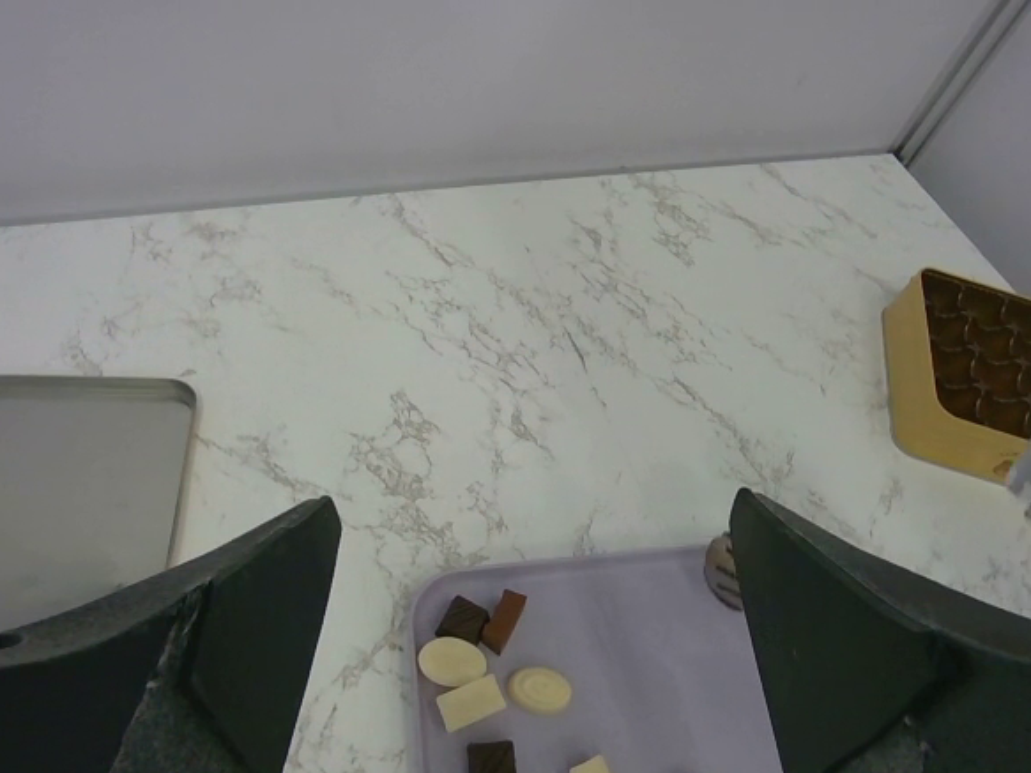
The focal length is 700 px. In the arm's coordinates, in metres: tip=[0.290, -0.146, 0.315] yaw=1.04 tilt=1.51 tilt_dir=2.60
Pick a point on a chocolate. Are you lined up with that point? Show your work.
Chocolate: at (499, 628)
Spot straight below the gripper: (442, 766)
Gap right in the picture ≈ 0.027 m
Gap up in the picture ≈ 0.075 m
Picture right, in the arm's axes = (cos(yaw), sin(yaw)) = (cos(1.04), sin(1.04)) = (0.506, 0.862)
Picture up, in the arm's axes = (-sin(yaw), cos(yaw)) = (-0.862, 0.506)
Move = gap right * picture right + gap up * picture up = 0.027 * (0.506, 0.862) + 0.075 * (-0.862, 0.506) = (-0.051, 0.061) m
New position = tip + move = (0.290, -0.146) + (-0.051, 0.061) = (0.239, -0.085) m
Length of the move = sqrt((-0.051)^2 + 0.061^2) = 0.080 m
Lined up (within 0.02 m)? 0.080 >= 0.02, so no
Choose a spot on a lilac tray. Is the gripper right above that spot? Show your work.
Lilac tray: at (653, 653)
Spot straight below the gripper: (442, 766)
Gap right in the picture ≈ 0.129 m
Gap up in the picture ≈ 0.070 m
Picture right, in the arm's axes = (cos(yaw), sin(yaw)) = (cos(1.04), sin(1.04)) = (0.506, 0.862)
Picture up, in the arm's axes = (-sin(yaw), cos(yaw)) = (-0.862, 0.506)
Move = gap right * picture right + gap up * picture up = 0.129 * (0.506, 0.862) + 0.070 * (-0.862, 0.506) = (0.005, 0.147) m
New position = tip + move = (0.290, -0.146) + (0.005, 0.147) = (0.295, 0.001) m
Length of the move = sqrt(0.005^2 + 0.147^2) = 0.147 m
Lined up (within 0.02 m)? 0.147 >= 0.02, so no
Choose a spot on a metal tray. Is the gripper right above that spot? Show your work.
Metal tray: at (75, 460)
Spot straight below the gripper: (442, 766)
Gap right in the picture ≈ -0.254 m
Gap up in the picture ≈ 0.172 m
Picture right, in the arm's axes = (cos(yaw), sin(yaw)) = (cos(1.04), sin(1.04)) = (0.506, 0.862)
Picture up, in the arm's axes = (-sin(yaw), cos(yaw)) = (-0.862, 0.506)
Move = gap right * picture right + gap up * picture up = -0.254 * (0.506, 0.862) + 0.172 * (-0.862, 0.506) = (-0.277, -0.132) m
New position = tip + move = (0.290, -0.146) + (-0.277, -0.132) = (0.013, -0.278) m
Length of the move = sqrt((-0.277)^2 + (-0.132)^2) = 0.307 m
Lined up (within 0.02 m)? 0.307 >= 0.02, so no
